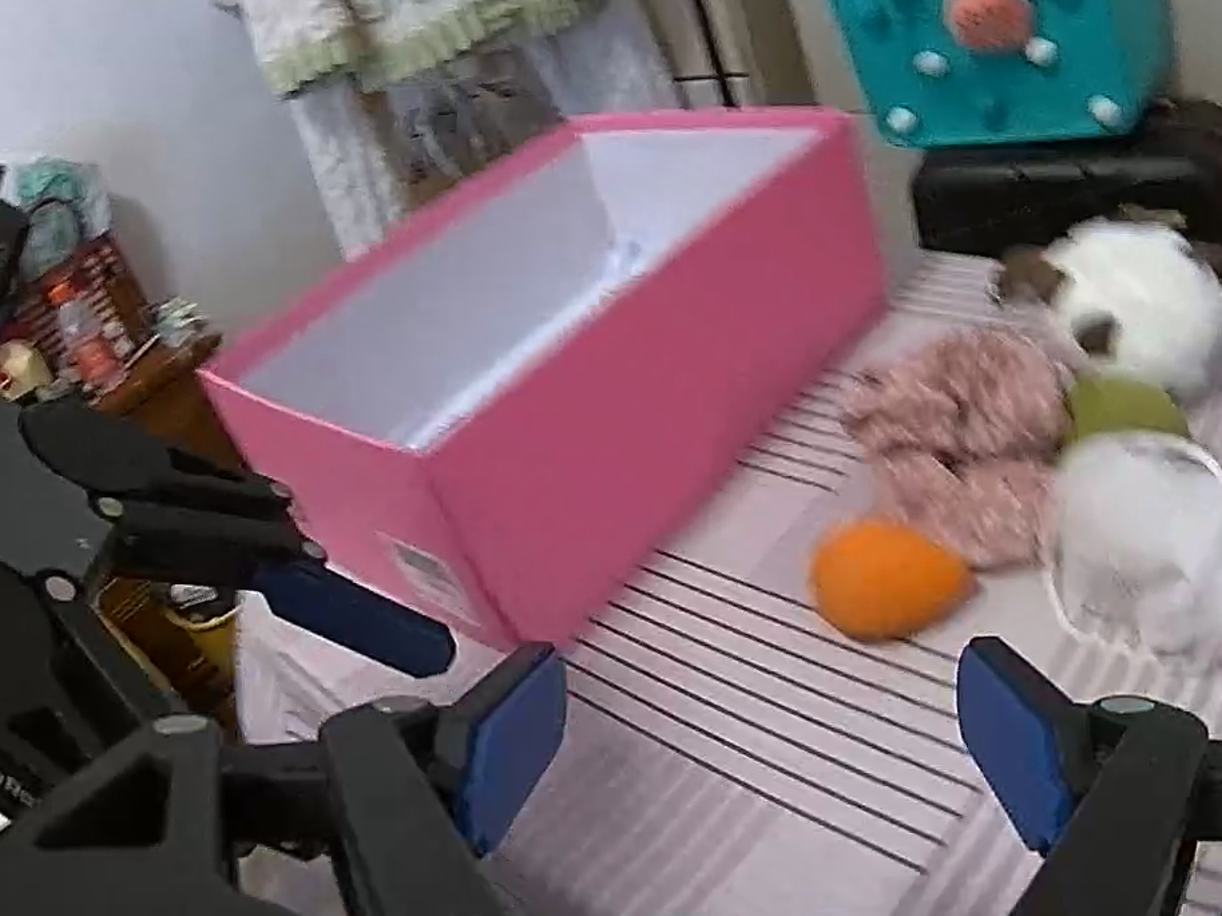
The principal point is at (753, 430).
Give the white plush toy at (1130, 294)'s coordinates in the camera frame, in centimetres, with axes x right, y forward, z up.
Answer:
(15.1, 38.2, 5.9)
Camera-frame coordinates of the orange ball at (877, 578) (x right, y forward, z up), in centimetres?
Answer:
(4.1, 33.5, -4.7)
